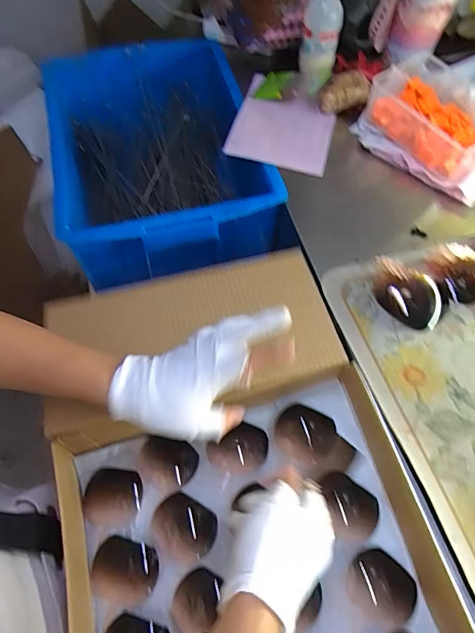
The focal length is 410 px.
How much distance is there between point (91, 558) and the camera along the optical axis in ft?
1.377

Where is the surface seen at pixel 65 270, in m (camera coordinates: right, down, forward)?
(-0.512, -0.137, 1.236)

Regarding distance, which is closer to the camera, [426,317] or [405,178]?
[426,317]

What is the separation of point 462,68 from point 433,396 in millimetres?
552

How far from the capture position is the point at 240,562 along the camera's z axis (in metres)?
0.289

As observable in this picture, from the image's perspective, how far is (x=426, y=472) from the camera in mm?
392

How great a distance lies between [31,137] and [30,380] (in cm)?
112.6

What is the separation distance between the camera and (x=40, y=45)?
1206 millimetres

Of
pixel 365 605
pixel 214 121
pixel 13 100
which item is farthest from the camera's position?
pixel 13 100

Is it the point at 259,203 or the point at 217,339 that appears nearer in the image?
the point at 217,339

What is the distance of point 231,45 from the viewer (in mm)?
706

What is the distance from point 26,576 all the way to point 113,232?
367 mm

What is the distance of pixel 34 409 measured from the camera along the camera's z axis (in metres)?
0.565

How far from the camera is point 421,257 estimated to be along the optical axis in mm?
512

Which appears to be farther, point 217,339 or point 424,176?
point 424,176

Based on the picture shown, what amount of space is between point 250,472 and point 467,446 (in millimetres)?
222

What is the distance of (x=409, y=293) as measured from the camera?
483mm

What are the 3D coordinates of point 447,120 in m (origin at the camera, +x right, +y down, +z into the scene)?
(0.294, -0.274, 0.578)

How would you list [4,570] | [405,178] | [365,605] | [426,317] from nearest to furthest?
1. [4,570]
2. [365,605]
3. [426,317]
4. [405,178]

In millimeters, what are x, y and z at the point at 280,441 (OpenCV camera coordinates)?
(49, 142, 473)

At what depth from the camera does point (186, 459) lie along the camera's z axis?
0.473 meters

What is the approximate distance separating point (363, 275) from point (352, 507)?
0.859 ft

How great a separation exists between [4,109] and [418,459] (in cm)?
139.6
